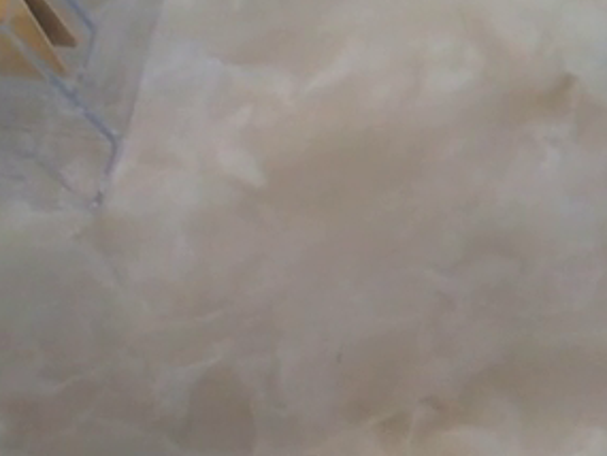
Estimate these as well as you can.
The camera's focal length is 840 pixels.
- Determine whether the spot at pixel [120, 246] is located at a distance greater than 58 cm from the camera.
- no
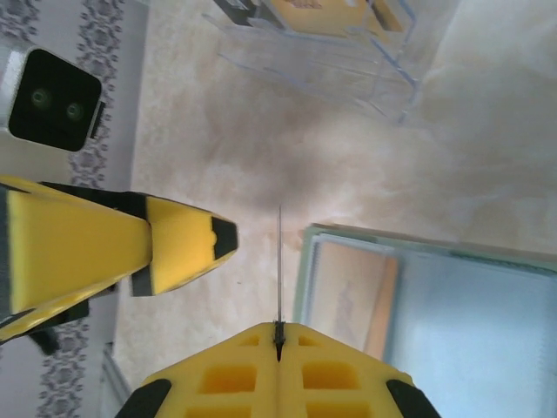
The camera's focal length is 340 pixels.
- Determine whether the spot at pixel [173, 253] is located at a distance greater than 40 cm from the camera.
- no
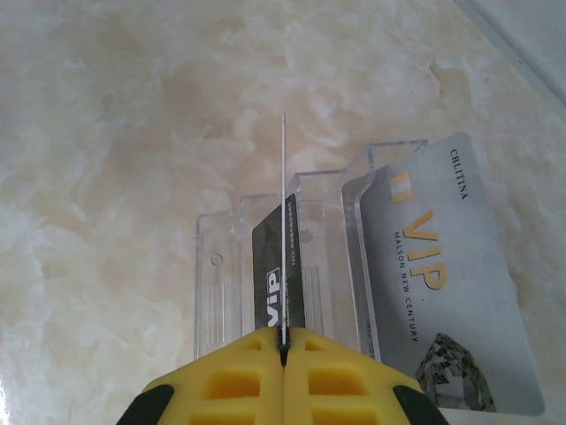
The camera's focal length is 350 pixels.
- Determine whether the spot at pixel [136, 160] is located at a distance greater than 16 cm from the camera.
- yes
